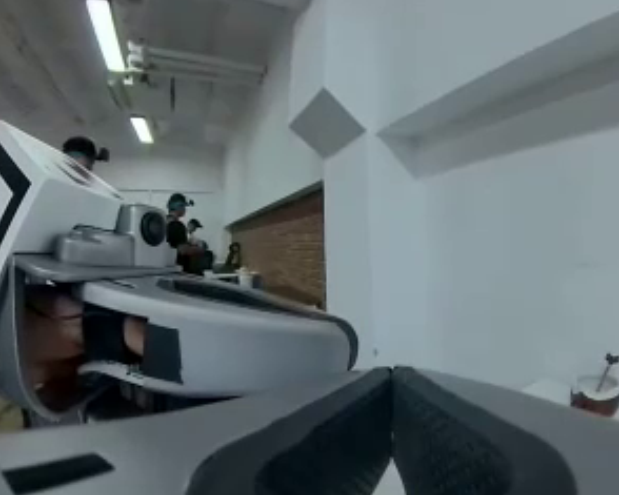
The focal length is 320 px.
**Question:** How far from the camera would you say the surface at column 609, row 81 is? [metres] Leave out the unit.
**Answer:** 0.409

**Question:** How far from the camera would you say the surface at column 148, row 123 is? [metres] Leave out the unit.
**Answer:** 5.133

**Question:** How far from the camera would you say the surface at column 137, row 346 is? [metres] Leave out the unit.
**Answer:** 0.111

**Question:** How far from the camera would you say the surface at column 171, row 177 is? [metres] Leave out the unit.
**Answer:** 5.922

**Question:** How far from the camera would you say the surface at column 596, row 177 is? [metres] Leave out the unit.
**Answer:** 0.477

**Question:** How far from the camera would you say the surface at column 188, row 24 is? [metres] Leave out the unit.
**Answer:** 2.783

